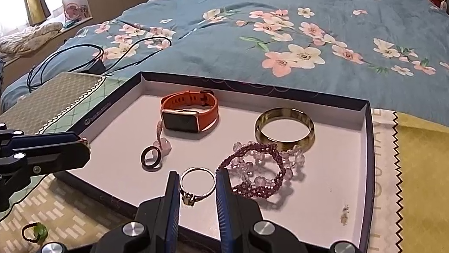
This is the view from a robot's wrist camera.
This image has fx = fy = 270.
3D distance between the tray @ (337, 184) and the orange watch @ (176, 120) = 17 centimetres.
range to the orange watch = 28 centimetres.
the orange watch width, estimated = 6 centimetres.
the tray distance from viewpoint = 20 centimetres.
